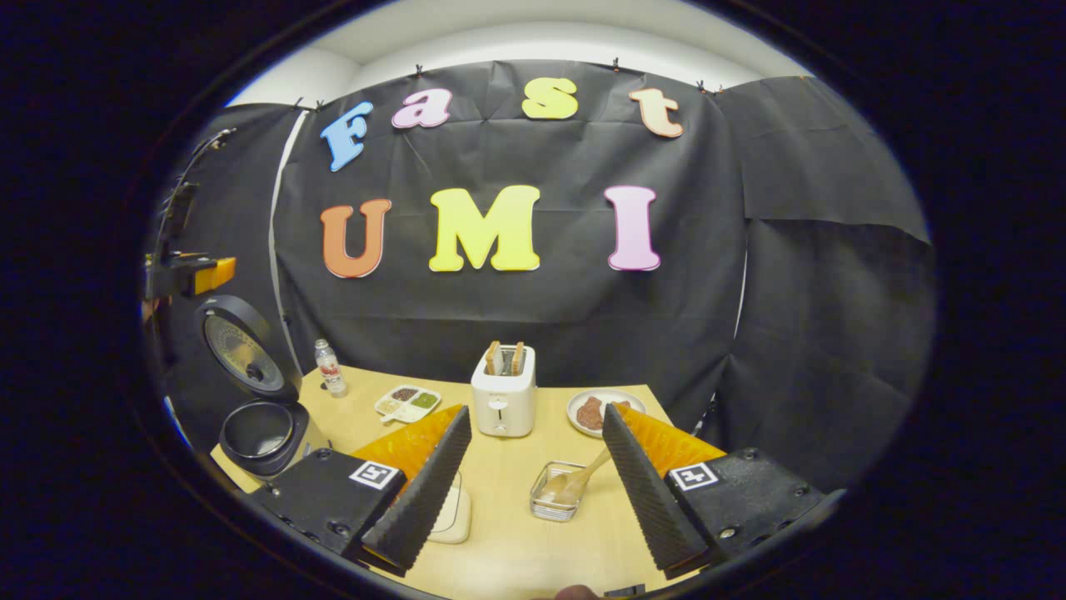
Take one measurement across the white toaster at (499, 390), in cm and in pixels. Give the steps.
Physical size ≈ 12.4 cm
Edges: (473, 390), (535, 390)
Size in the image = 535 − 473 = 62 px
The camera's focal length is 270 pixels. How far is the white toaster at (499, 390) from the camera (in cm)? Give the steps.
Distance from the camera = focal length × physical size / size in the image = 270 × 12.4 / 62 = 54.0 cm
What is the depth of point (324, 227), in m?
0.683
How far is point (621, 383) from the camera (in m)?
0.869
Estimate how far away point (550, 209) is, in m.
0.777
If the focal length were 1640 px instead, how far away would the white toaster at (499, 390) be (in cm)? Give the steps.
Distance from the camera = focal length × physical size / size in the image = 1640 × 12.4 / 62 = 328.0 cm
